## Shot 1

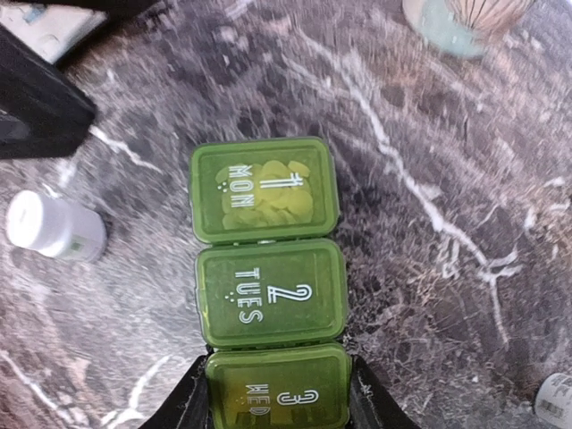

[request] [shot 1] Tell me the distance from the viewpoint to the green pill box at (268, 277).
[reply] ~7.9 cm
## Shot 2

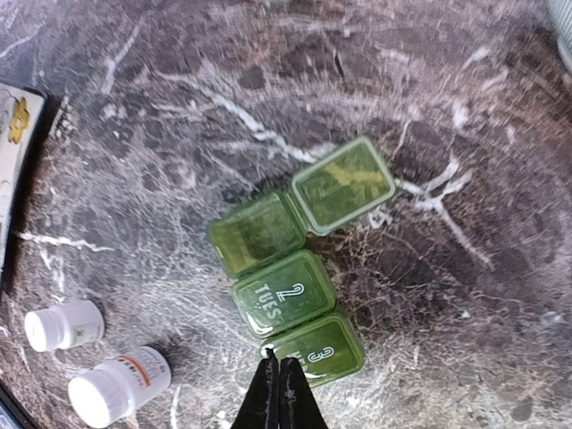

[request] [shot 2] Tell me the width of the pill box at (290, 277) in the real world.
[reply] ~2.7 cm
